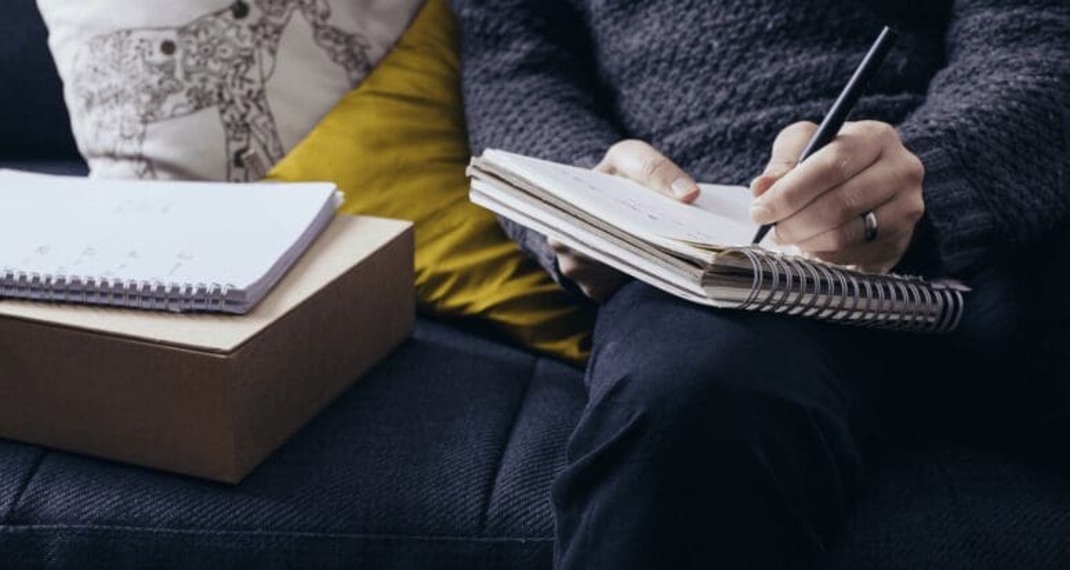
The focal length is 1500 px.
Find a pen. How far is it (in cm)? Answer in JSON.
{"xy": [842, 104], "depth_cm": 67.9}
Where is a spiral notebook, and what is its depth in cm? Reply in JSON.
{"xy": [700, 246], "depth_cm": 62.1}
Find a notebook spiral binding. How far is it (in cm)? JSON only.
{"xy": [852, 296], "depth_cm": 65.1}
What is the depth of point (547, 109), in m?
0.912
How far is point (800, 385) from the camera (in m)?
0.662
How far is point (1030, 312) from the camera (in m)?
0.749
